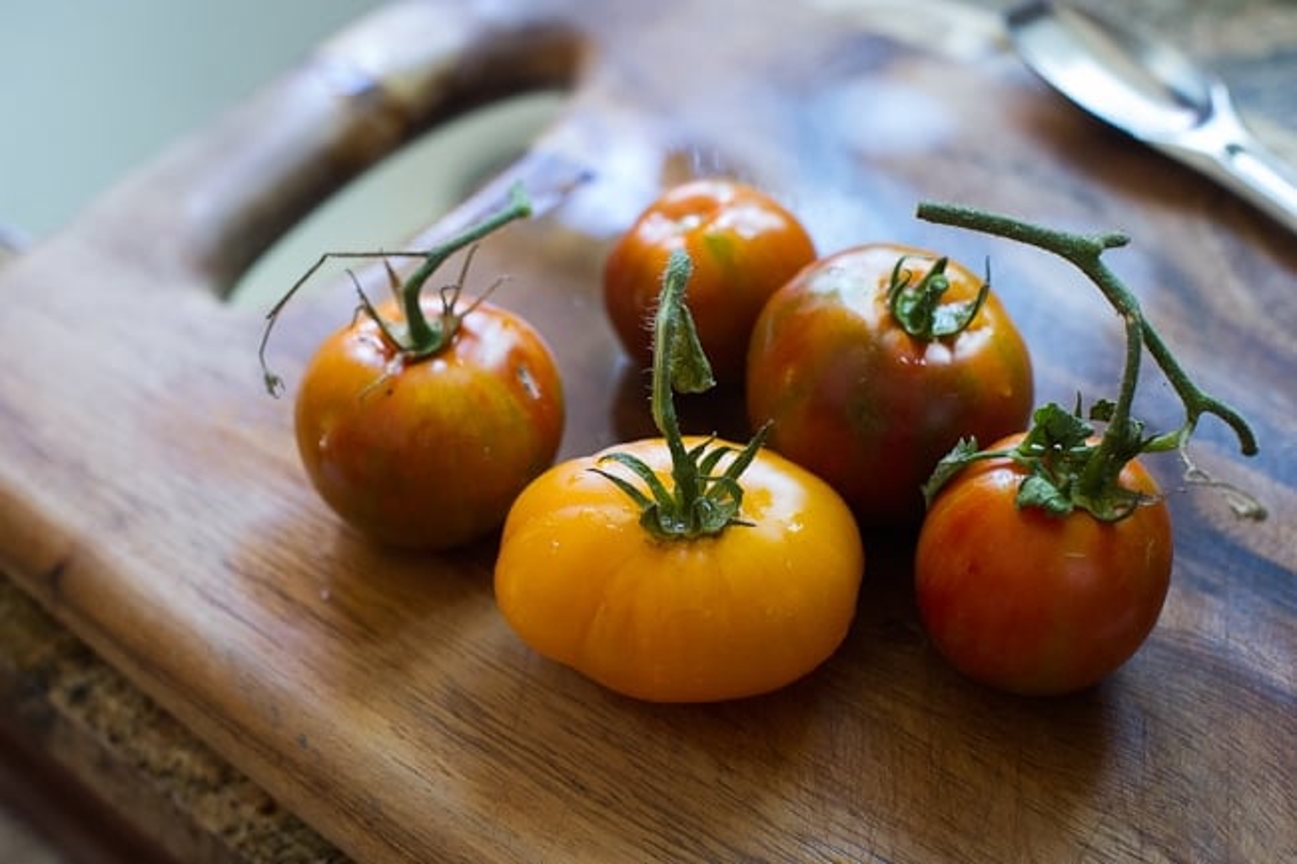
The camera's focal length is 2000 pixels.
**Question:** How wide is the red tomato at [880, 376], for grasping purposes? (in inches) Leave out the unit.
**Answer:** 2.1

**Question:** The tomato at [679, 553] — how wide is it in reality? (in inches) Leave out the unit.
**Answer:** 2.4

**Question:** I'd like the real length of the green stem at [1114, 294], please. (in inches) Leave out the unit.
**Answer:** 2.7

**Question:** Could you work out the distance between the heirloom tomato at [1058, 515] and the red tomato at [880, 376]? (in inches) Leave out the unit.
**Answer:** 1.8

**Question:** How far does the camera sit from the red tomato at [880, 376]? (in inches) Leave out the unit.
**Answer:** 14.8

**Question:** I'd like the distance from the camera to the heirloom tomato at [1058, 515]. (in inches) Leave out the unit.
**Answer:** 13.7

